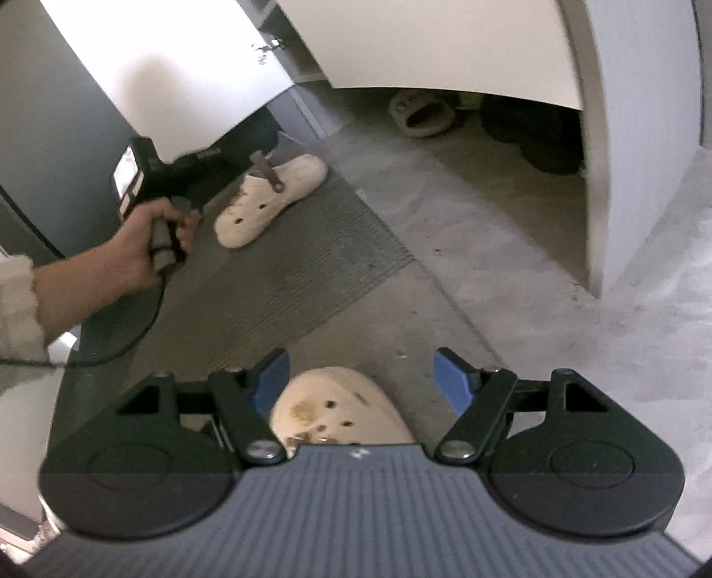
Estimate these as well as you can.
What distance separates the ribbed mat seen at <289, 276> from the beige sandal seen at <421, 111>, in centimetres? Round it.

Measured point to point, the ribbed mat seen at <289, 276> and the beige sandal seen at <421, 111> are 39 centimetres apart.

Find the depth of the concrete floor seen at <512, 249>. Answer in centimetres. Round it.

The depth of the concrete floor seen at <512, 249> is 29 centimetres.

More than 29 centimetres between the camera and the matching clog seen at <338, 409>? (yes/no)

No

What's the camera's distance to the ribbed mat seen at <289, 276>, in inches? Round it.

Along the camera's viewing axis, the ribbed mat seen at <289, 276> is 17 inches out.

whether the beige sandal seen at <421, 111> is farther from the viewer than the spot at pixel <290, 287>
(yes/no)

Yes

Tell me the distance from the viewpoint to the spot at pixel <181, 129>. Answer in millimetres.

The distance between the lens and the spot at pixel <181, 129> is 646 millimetres.

